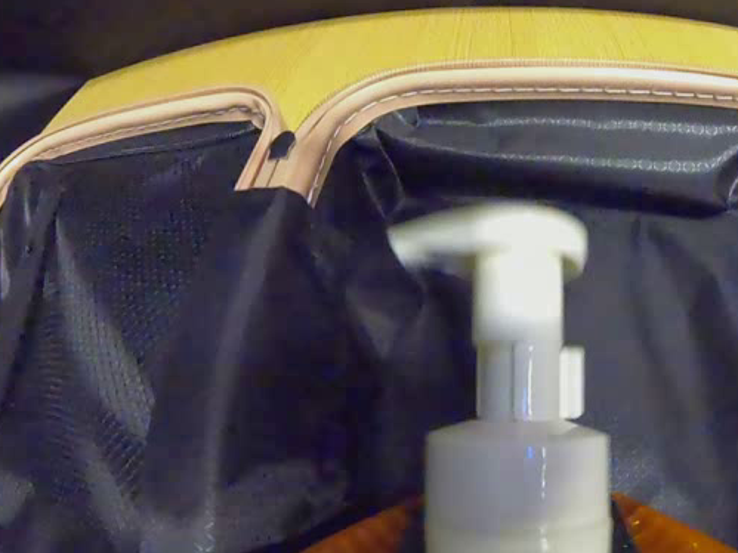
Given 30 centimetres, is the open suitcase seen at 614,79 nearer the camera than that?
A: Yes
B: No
A: Yes
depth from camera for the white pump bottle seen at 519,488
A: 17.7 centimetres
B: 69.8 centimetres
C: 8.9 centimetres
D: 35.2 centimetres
C: 8.9 centimetres
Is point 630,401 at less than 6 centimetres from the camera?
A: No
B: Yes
A: No
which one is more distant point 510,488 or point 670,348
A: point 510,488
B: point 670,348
B: point 670,348
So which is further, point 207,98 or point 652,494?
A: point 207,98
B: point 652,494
A: point 207,98
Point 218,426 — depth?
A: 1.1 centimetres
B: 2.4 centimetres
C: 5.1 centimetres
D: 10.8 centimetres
D: 10.8 centimetres
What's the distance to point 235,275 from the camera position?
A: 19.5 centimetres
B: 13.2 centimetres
B: 13.2 centimetres
